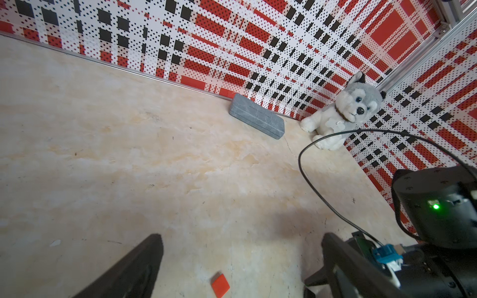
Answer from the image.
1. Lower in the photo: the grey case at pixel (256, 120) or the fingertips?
the fingertips
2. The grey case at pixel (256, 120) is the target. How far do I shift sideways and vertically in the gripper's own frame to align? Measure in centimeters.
4.2 to the right and 5.1 down
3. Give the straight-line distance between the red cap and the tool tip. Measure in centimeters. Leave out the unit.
15.2
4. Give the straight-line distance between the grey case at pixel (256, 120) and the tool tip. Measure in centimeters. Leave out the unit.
36.7
